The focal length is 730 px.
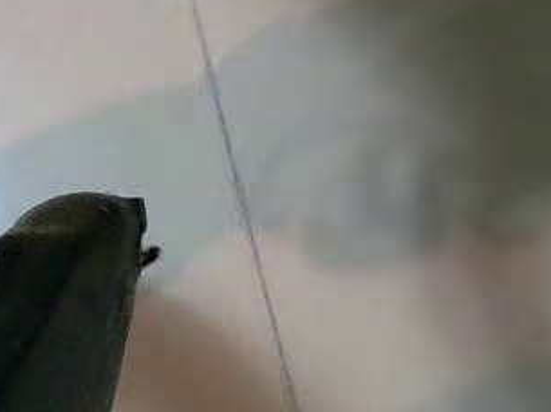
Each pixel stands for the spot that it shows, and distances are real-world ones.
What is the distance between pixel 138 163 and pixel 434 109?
1.016 ft

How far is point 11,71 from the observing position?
2.034 feet

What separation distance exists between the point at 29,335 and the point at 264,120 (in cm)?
61.0

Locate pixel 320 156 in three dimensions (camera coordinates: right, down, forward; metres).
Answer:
(0.044, -0.048, 0.697)

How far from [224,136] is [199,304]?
5.95 inches

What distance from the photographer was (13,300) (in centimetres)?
7.1

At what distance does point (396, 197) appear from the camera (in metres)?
0.723

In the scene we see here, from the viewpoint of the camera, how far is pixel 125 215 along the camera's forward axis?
92mm

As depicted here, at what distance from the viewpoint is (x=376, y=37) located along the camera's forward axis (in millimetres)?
715

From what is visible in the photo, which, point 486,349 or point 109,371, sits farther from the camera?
point 486,349

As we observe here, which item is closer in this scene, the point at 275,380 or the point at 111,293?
the point at 111,293

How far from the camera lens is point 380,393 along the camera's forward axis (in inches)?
28.18

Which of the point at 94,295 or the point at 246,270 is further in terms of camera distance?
the point at 246,270

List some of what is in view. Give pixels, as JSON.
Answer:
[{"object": "tiled floor", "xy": [445, 172]}]

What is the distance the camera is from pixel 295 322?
0.690 m

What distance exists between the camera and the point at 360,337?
27.90 inches

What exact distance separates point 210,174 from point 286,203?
0.077 meters

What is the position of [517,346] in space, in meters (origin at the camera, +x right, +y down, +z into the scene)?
(0.257, 0.148, 0.769)
